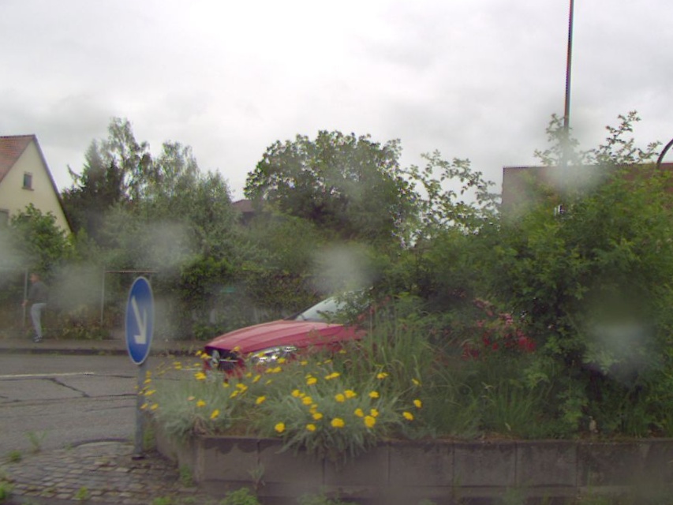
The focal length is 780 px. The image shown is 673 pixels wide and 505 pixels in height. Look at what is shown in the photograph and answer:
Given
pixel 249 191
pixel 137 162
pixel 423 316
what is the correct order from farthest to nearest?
pixel 137 162
pixel 249 191
pixel 423 316

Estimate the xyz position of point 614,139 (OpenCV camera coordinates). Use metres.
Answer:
(2.15, -0.84, 6.12)

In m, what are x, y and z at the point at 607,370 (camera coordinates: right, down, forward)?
(1.92, 0.80, 5.53)

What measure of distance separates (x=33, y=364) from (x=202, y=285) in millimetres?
6550

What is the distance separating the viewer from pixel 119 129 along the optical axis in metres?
73.9

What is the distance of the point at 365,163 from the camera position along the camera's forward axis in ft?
199

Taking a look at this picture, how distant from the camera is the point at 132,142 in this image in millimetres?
73190

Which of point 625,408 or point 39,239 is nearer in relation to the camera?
point 625,408

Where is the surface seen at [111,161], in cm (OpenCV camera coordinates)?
(-1966, -764, 6755)

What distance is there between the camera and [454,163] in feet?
21.3

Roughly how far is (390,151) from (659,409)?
6330 cm

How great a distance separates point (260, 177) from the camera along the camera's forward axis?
67.1m

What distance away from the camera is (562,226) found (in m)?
5.94

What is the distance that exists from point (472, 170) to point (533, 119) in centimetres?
86

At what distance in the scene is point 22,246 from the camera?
2154cm

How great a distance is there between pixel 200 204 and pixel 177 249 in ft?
4.55

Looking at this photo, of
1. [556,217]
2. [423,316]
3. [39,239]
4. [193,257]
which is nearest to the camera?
[556,217]

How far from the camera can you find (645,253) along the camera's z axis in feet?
18.8

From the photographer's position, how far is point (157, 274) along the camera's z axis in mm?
20167

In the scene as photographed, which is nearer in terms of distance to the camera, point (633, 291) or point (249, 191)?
point (633, 291)

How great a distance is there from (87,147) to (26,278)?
5037cm

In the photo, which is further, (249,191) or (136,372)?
(249,191)

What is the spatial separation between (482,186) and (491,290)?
0.90 meters
